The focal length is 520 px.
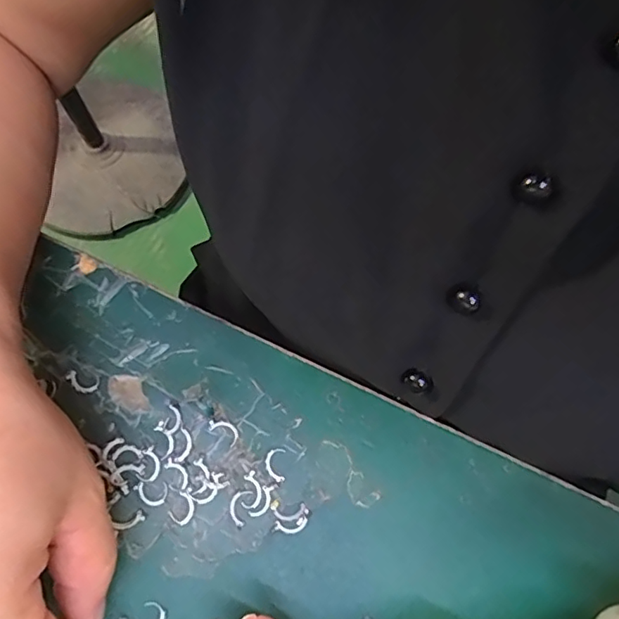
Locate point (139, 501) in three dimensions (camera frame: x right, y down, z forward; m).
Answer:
(-0.071, 0.080, 0.215)

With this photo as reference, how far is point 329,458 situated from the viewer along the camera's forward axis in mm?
224

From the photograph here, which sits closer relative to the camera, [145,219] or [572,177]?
[572,177]

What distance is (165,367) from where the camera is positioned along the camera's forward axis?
0.769 ft

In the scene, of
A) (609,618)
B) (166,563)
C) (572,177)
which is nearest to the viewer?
(572,177)

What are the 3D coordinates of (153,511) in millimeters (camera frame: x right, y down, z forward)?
(-65, 84, 214)

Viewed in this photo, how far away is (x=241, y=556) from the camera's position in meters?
0.211

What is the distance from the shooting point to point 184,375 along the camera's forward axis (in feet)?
0.767

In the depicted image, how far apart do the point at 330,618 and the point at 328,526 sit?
34 millimetres

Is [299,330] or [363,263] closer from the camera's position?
[363,263]

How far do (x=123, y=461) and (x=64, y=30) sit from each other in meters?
0.193

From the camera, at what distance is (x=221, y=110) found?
0.640 feet

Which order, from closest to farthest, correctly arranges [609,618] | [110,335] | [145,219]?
[609,618]
[110,335]
[145,219]

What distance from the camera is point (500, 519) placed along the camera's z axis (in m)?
0.217

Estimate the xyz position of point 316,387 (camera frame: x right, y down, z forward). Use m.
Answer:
(0.003, 0.035, 0.234)

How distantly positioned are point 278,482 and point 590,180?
16.1cm

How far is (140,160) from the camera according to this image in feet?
3.459

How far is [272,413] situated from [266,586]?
0.069 meters

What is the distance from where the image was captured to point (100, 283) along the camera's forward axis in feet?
0.806

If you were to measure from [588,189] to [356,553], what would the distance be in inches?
6.37

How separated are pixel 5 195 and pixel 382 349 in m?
0.167

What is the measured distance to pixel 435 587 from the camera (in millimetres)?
209

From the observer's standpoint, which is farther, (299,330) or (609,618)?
(299,330)
